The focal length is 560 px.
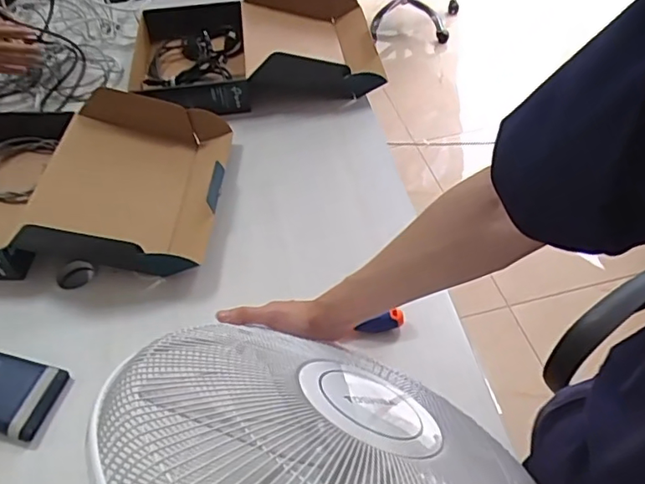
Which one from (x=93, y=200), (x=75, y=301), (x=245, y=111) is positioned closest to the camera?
(x=75, y=301)

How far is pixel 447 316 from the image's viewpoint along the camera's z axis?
80.6 centimetres

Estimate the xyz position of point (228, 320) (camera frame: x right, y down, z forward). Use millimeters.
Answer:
(-104, 87, 634)

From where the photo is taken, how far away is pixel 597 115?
0.341 meters

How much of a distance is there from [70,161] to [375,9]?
5.625 ft

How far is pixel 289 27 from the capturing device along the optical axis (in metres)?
1.220

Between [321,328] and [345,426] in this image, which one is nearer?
[345,426]

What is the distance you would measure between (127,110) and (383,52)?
1786mm

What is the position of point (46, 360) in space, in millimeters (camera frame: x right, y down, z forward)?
(-369, 158, 763)

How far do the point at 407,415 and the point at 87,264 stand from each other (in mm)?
578

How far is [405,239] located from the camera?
52.5cm

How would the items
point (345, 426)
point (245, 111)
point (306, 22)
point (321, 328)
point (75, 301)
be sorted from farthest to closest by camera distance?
1. point (306, 22)
2. point (245, 111)
3. point (75, 301)
4. point (321, 328)
5. point (345, 426)

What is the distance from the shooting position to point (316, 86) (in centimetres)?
112.3

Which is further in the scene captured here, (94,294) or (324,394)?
(94,294)

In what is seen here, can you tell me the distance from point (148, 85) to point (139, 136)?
13.9 centimetres

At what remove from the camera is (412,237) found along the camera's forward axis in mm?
518

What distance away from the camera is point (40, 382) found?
74.1 centimetres

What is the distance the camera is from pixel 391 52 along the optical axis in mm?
2574

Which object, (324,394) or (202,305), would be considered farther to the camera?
(202,305)

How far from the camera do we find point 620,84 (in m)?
0.326

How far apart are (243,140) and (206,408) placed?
0.643m

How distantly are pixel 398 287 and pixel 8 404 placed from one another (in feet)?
1.711

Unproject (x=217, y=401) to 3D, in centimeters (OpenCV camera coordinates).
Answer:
(-9.9, 15.1, 54.1)
